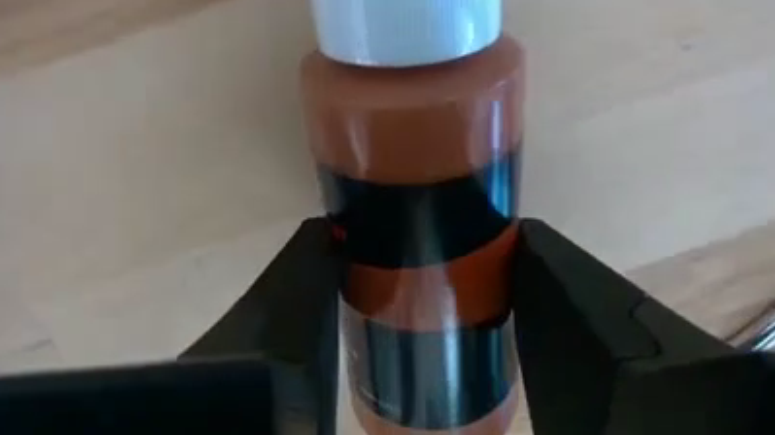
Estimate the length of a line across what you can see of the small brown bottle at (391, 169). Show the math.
Physical size ≈ 2.9 cm
Endpoints: (319, 174), (517, 161)
Size in pixels = √((517 − 319)² + (174 − 161)²) = 198 px
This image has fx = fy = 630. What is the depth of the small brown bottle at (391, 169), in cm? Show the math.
Depth = focal length × physical size ÷ size in pixels = 630 × 2.9 ÷ 198 = 9.2 cm
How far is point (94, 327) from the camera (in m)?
0.127
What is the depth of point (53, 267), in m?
0.120
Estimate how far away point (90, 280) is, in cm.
12.2
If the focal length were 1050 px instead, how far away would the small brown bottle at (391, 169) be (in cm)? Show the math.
Depth = focal length × physical size ÷ size in pixels = 1050 × 2.9 ÷ 198 = 15.4 cm
